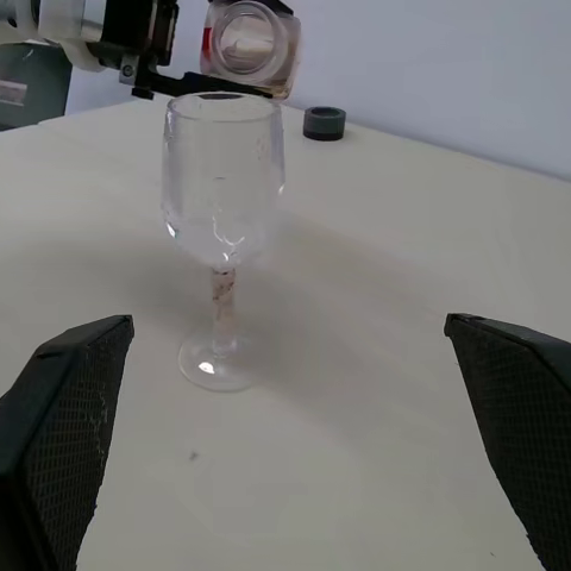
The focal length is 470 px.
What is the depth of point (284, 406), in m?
0.296
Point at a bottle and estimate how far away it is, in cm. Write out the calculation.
Location: (252, 36)
Opposite edges: (204, 36), (299, 53)
Size in pixels = √((299 − 204)² + (53 − 36)²) = 97 px
Real size ≈ 5.5 cm
Depth = focal length × real size / size in pixels = 470 × 5.5 / 97 = 26.6 cm
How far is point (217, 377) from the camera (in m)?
0.315
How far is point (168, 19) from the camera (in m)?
0.272
